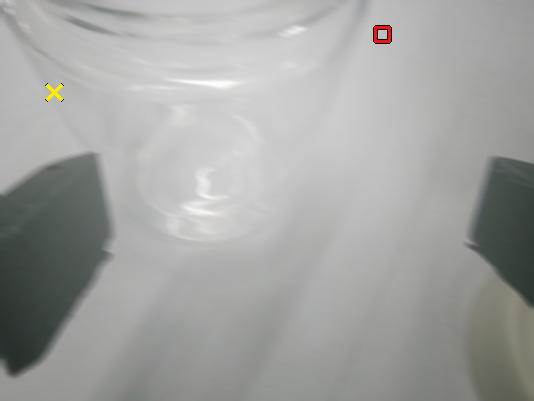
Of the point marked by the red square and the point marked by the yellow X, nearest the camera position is the point marked by the yellow X.
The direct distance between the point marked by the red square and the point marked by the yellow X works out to 189 millimeters.
